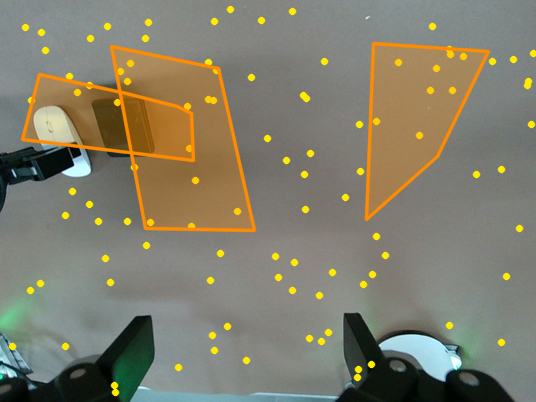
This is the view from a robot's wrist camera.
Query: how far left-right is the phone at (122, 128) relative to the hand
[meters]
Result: 0.197 meters to the left
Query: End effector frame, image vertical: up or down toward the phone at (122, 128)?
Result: Up
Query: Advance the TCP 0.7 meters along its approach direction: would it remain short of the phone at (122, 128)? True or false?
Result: False
